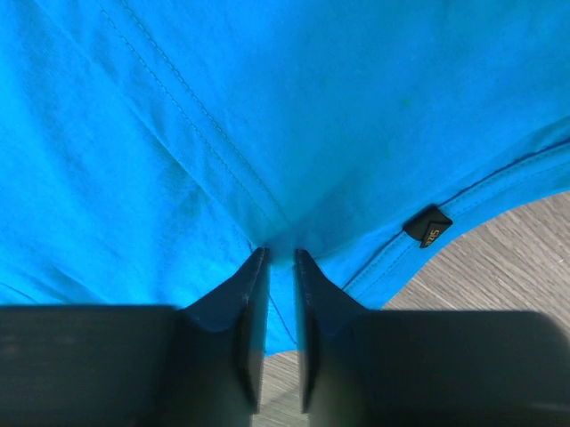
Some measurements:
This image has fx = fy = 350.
Estimate how far from the lens the neckline @ (499, 182) is. Measure in m. Tell me briefly.
The neckline @ (499, 182) sits 0.136 metres from the camera.
What's the range from the camera to the spot at pixel (293, 53) (m)? Use a full sentence.
The spot at pixel (293, 53) lies at roughly 0.109 metres from the camera.
When you look at this photo, can you tell me which of the two, the spot at pixel (19, 224) or the spot at pixel (249, 397), is positioned farther away from the camera that took it? Use a full sentence.
Comparing the spot at pixel (249, 397) and the spot at pixel (19, 224), the more distant object is the spot at pixel (19, 224).
How big is the depth gap between the spot at pixel (185, 261) and the spot at pixel (421, 105) (m)? Use a full sentence.
Behind the spot at pixel (421, 105), at a greater camera distance, sits the spot at pixel (185, 261), by 0.044 metres.
